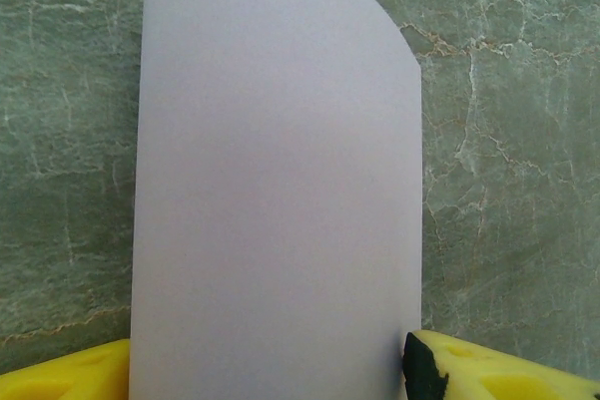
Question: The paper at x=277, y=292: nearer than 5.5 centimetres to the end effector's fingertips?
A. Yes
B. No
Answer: A

